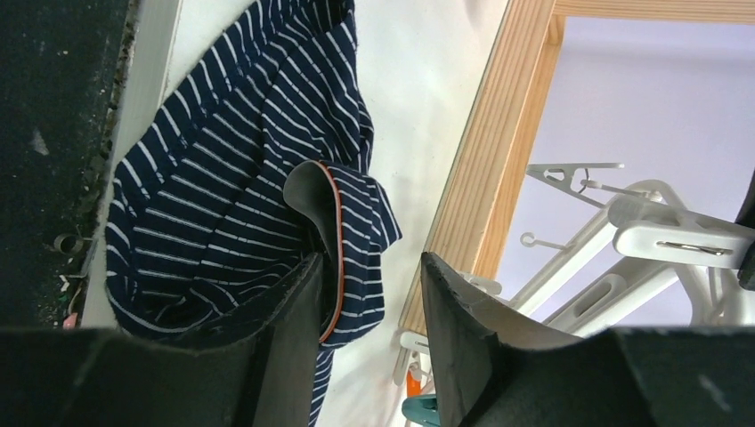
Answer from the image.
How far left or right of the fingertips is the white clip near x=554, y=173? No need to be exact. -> Something like 0.12 m to the right.
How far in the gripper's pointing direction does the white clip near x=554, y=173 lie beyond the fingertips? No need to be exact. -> 0.10 m.
